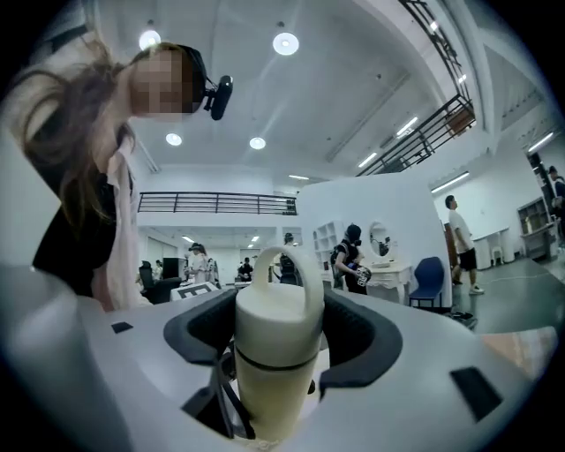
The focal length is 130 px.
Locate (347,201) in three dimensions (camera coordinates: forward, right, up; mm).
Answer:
(2794, 1502, 498)

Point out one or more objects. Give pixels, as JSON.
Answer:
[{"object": "lid", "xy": [275, 322]}]

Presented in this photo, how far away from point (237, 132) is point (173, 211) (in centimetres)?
374.2

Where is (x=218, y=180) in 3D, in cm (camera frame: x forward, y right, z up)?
(480.3, -242.2, 169.3)

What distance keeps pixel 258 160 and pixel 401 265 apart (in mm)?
6233

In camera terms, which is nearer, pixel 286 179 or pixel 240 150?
pixel 240 150

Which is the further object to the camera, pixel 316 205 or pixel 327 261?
pixel 316 205

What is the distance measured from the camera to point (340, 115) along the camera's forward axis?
4.015 m

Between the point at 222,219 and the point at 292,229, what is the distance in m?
2.590

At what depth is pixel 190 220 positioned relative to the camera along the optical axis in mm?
3901

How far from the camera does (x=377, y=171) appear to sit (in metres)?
3.579

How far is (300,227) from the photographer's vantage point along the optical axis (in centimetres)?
488.6

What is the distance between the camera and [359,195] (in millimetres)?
2486

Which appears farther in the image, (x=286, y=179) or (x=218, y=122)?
(x=286, y=179)

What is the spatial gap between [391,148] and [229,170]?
225.28 inches

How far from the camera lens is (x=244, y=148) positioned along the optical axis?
17.057 ft

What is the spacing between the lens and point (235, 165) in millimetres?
5261

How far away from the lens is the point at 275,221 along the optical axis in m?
4.746
